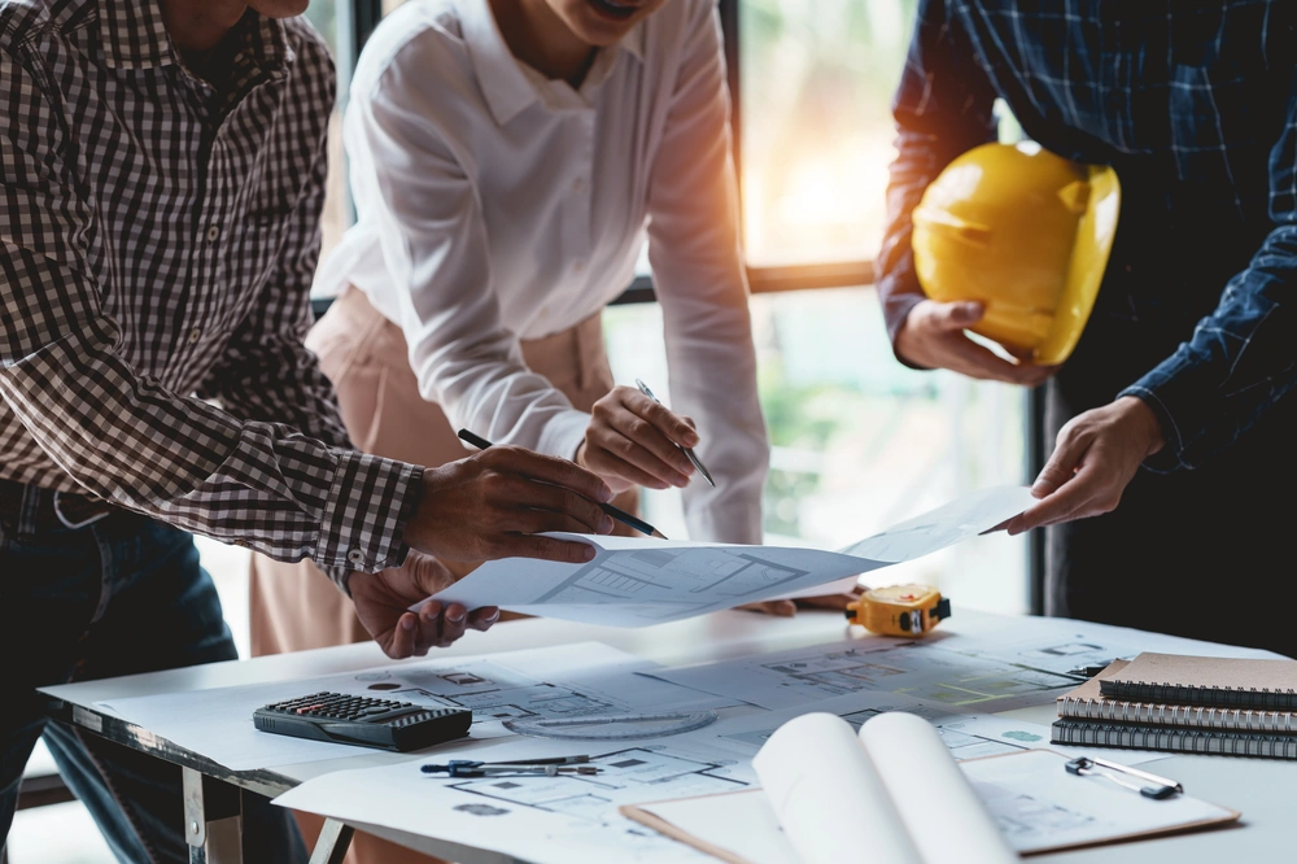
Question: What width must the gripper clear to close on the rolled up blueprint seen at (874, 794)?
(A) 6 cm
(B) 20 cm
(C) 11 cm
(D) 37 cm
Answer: (C) 11 cm

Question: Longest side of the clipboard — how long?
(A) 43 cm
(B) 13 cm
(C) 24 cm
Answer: (A) 43 cm

